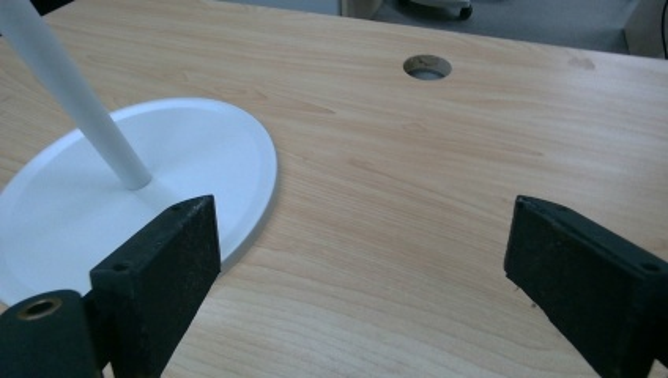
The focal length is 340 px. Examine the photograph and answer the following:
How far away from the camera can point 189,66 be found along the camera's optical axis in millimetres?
384

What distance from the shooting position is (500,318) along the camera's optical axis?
19.0 centimetres

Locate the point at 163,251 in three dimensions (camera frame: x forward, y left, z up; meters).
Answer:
(0.068, 0.034, -0.012)

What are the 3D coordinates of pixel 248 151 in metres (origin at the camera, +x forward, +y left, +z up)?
(0.272, 0.068, 0.029)

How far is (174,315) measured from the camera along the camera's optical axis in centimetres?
7.2

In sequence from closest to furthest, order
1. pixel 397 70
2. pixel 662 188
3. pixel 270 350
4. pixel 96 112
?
pixel 270 350, pixel 96 112, pixel 662 188, pixel 397 70

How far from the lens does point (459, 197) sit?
24.6cm

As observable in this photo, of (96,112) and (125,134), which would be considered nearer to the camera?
(96,112)

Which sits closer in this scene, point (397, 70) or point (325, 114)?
point (325, 114)

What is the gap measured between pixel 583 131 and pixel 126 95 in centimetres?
43.2

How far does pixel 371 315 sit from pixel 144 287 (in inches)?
6.09

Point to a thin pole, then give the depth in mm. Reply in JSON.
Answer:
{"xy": [77, 101], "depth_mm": 199}

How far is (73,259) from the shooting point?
0.715 feet

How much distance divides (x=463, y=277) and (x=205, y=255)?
16.7 cm

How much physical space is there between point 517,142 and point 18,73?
1.756 feet

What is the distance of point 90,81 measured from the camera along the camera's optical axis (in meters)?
0.375

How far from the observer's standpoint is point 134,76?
377 mm

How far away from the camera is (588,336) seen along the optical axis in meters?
0.072
